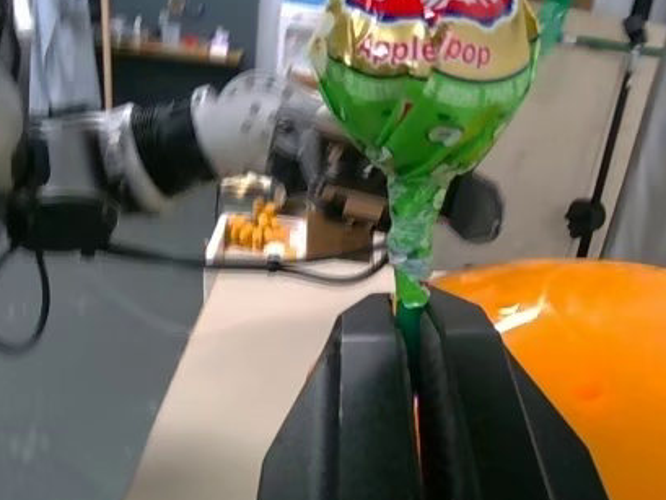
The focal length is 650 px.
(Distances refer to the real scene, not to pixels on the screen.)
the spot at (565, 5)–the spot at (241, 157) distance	748 millimeters
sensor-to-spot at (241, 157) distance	397 millimeters
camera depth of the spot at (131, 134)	407 millimeters
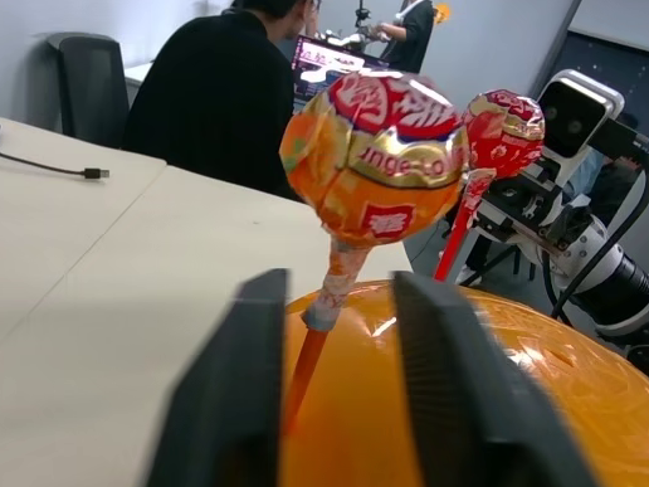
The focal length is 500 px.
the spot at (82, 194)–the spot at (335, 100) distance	564 millimeters
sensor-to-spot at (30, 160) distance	616 millimeters
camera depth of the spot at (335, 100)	105 millimeters
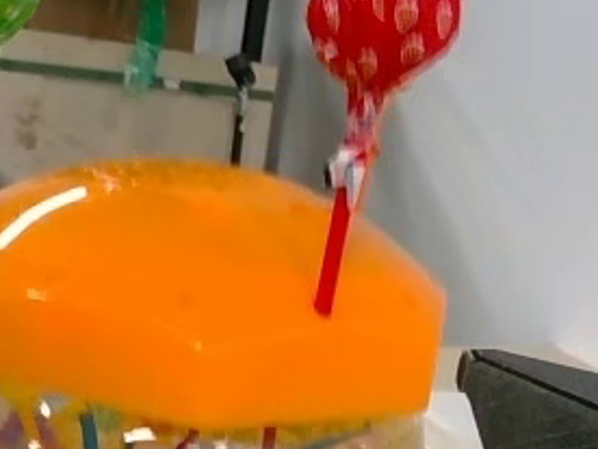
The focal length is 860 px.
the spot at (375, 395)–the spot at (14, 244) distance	88 millimeters
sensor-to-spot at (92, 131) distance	1181 millimeters
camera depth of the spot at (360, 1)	172 millimeters
